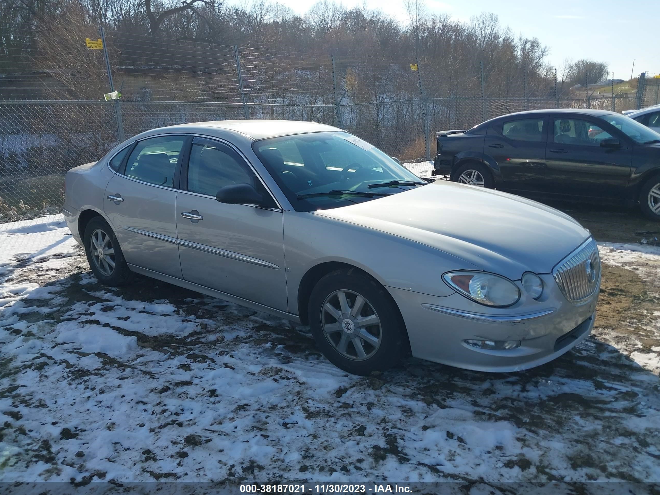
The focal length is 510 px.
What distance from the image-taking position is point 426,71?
28343mm

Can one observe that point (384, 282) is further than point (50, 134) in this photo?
No

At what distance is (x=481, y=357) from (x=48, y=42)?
15.9m

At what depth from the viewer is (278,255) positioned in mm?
3597

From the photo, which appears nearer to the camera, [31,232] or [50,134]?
[31,232]

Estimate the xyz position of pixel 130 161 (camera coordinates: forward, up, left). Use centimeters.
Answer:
(485, 81, 189)

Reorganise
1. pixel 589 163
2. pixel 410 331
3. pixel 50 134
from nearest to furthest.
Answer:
pixel 410 331, pixel 589 163, pixel 50 134

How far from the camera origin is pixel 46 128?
12.3 m

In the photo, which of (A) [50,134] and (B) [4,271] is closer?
(B) [4,271]

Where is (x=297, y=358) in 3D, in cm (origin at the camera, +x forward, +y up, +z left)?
(363, -79, 23)

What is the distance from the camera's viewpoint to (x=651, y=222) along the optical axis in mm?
7097

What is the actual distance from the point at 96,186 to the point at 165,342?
6.51 feet

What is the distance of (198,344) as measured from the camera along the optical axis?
390cm

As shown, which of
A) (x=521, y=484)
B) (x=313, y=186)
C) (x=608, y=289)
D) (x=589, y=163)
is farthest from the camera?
(x=589, y=163)

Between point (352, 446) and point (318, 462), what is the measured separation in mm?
215

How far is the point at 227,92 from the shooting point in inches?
613

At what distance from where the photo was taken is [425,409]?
9.75ft

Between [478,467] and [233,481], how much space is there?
118 cm

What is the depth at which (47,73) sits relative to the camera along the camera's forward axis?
48.9 feet

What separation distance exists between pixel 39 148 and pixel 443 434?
12.8 meters

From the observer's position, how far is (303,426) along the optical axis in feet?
9.34

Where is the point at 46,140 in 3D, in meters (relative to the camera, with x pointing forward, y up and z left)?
(12.40, 2.59, 6.84)

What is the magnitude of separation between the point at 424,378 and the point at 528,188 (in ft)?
18.7
